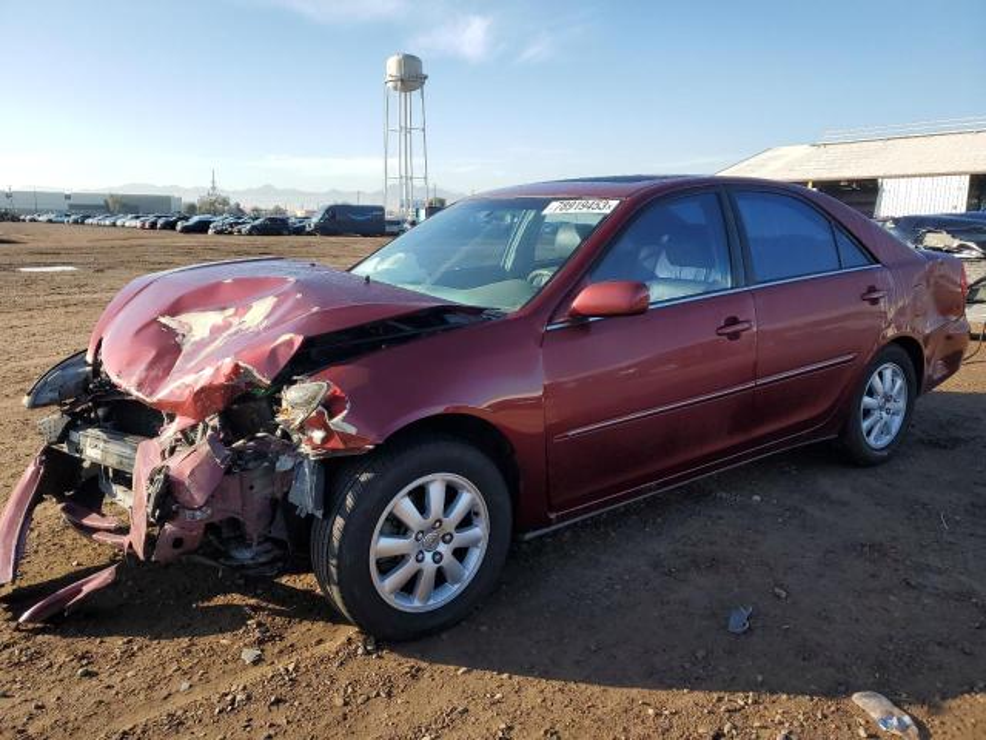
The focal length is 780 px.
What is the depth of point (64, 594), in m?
2.975
